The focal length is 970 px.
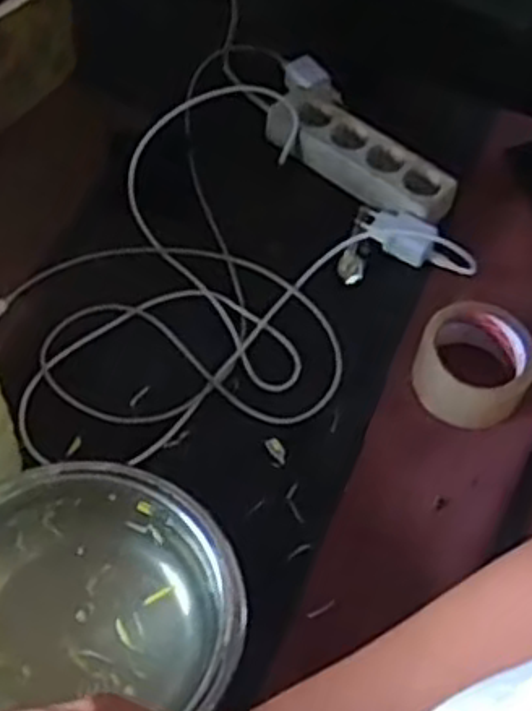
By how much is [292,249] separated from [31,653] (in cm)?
44.1

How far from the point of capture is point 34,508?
72.7 cm

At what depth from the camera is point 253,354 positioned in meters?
0.86

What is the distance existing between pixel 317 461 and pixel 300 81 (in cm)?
42.0

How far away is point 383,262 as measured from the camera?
0.91 m

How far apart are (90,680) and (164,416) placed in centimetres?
23.3

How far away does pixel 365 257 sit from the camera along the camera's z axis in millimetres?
913

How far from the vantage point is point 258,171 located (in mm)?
966

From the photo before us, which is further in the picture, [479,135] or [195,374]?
[479,135]

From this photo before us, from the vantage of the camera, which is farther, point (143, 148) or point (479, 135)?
point (479, 135)

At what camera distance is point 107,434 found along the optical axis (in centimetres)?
81.3

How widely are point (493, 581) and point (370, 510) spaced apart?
0.32m

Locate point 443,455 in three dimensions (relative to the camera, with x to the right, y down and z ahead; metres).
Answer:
(0.149, 0.084, 0.818)

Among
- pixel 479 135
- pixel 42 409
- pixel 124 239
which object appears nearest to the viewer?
pixel 42 409

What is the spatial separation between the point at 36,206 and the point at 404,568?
469 millimetres

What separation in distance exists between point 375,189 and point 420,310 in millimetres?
137

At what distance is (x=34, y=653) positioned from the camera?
669 millimetres

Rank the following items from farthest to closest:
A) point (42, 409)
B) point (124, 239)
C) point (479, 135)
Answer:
1. point (479, 135)
2. point (124, 239)
3. point (42, 409)

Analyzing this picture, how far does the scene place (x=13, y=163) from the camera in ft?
3.01

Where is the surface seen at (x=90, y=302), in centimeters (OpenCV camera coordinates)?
(-15.9, -4.7, 88.0)

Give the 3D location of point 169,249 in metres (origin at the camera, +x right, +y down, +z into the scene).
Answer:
(-0.089, -0.098, 0.901)

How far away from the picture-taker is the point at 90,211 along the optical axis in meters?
0.91
